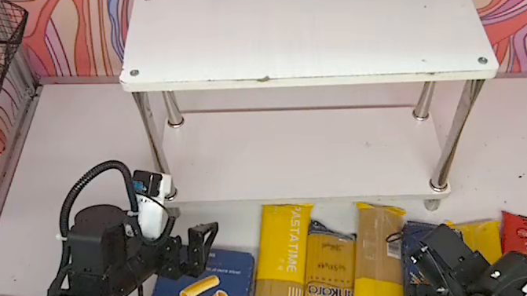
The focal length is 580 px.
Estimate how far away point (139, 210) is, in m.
0.742
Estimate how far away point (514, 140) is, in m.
1.136
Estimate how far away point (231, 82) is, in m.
0.751
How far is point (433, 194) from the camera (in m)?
0.988
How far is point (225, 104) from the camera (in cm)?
119.8
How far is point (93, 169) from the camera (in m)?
0.632
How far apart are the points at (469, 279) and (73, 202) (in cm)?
45.8
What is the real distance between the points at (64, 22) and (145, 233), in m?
0.601
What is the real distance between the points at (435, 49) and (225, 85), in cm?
28.9
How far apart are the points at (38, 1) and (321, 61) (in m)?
0.652
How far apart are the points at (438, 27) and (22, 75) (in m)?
0.868
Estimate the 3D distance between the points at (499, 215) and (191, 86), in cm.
60.8
